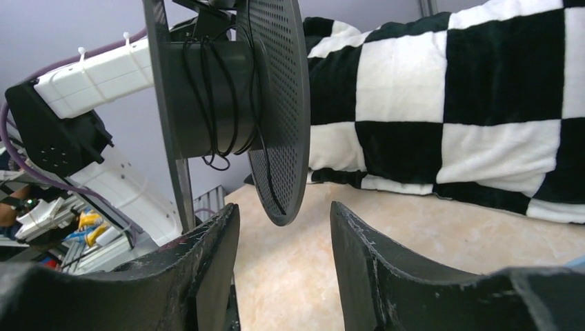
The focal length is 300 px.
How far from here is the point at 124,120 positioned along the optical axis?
0.73 meters

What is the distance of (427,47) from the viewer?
0.49 m

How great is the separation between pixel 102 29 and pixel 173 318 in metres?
0.75

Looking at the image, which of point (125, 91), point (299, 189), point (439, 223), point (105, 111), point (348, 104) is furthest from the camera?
point (105, 111)

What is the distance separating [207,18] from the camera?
0.33 m

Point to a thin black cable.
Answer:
[221,90]

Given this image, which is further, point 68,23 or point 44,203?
point 44,203

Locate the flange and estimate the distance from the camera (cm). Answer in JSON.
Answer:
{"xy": [275, 103], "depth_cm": 18.0}

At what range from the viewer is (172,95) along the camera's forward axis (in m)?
0.18

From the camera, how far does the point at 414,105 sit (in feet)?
1.62

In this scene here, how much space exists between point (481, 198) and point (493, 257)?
0.10m

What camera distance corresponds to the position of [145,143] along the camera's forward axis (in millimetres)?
771

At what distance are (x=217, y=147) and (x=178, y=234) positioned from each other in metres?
0.38

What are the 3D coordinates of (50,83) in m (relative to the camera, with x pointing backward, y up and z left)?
(-0.356, 0.101, 0.293)

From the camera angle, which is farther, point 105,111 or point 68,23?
point 105,111

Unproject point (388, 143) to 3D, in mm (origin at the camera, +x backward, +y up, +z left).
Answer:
(-539, 44, -172)

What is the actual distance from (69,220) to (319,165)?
1161mm

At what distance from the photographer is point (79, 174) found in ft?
1.39

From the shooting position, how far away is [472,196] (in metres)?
0.49
